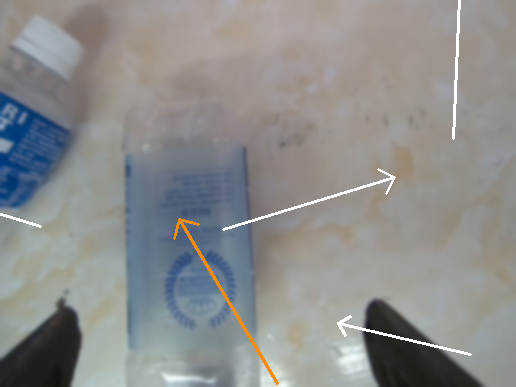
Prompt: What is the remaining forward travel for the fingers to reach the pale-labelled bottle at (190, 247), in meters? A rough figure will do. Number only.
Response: 0.03

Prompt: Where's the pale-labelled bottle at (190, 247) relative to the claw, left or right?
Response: left

